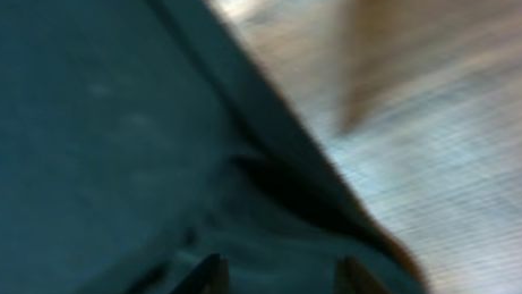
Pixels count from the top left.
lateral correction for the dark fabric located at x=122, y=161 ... 5.8 centimeters left
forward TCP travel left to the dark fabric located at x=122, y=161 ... 4.6 centimeters
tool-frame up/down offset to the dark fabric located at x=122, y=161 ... 0.8 centimeters up
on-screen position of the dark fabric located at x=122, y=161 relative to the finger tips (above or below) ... above
